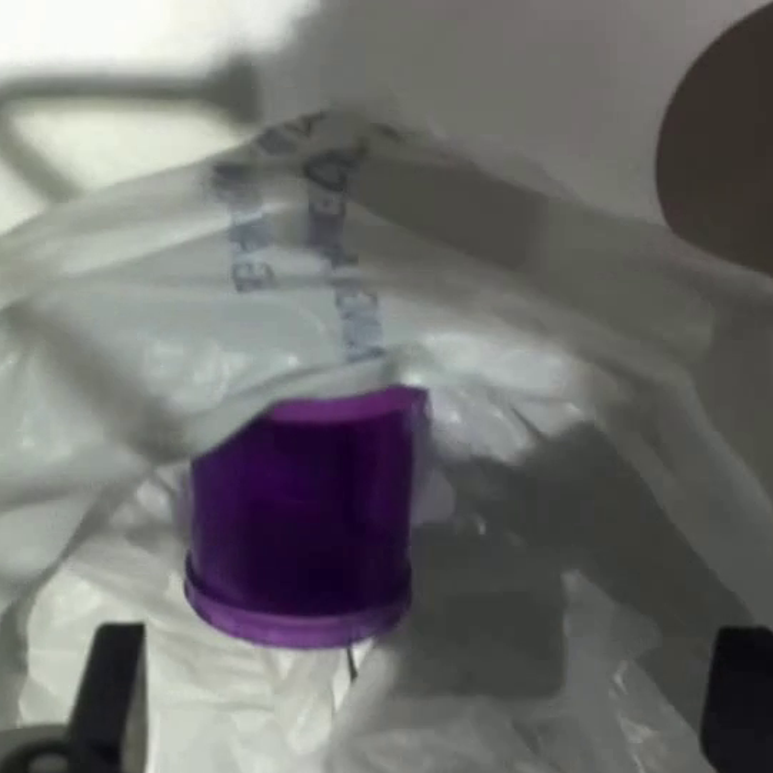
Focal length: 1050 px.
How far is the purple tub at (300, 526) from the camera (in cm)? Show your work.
Actual span ≈ 4.2 cm
Opposite edges: (190, 511), (410, 520)
Span in the image = √((410 − 190)² + (520 − 511)²) = 220 px
Distance from the camera = focal length × actual span ÷ span in the image = 1050 × 4.2 ÷ 220 = 20.0 cm
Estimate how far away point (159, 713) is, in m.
0.248
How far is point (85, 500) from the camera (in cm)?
17.0
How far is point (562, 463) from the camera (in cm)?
21.2
